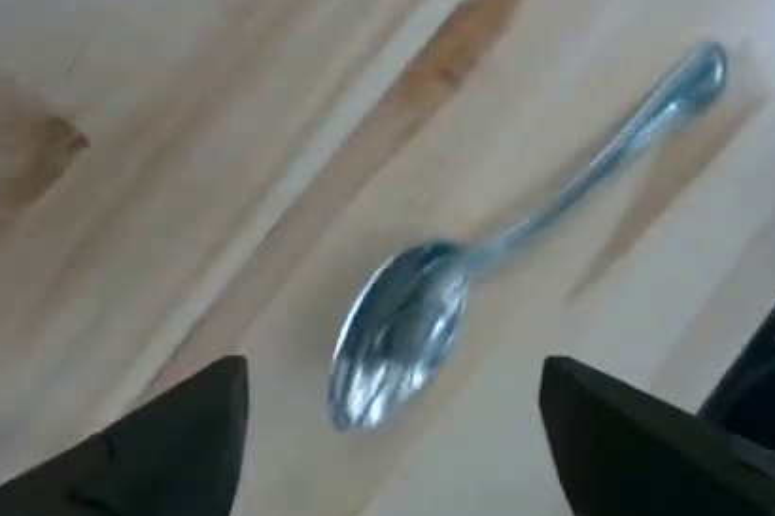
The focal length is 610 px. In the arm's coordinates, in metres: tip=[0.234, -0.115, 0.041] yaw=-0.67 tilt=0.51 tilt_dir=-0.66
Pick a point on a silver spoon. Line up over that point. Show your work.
Silver spoon: pixel (409, 307)
Where the gripper would land: (286, 292)
Gap right in the picture: about 0.036 m
Gap up in the picture: about -0.012 m
Picture right, in the arm's axes = (cos(yaw), sin(yaw)) = (cos(-0.67), sin(-0.67)) = (0.784, -0.621)
Picture up, in the arm's axes = (-sin(yaw), cos(yaw)) = (0.621, 0.784)
Move = gap right * picture right + gap up * picture up = 0.036 * (0.784, -0.621) + (-0.012) * (0.621, 0.784) = (0.021, -0.032) m
Goal = tip + move = (0.234, -0.115) + (0.021, -0.032) = (0.255, -0.147) m
Distance to move = sqrt(0.021^2 + (-0.032)^2) = 0.038 m
Lined up before the move (within 0.02 m)? 0.038 >= 0.02, so no
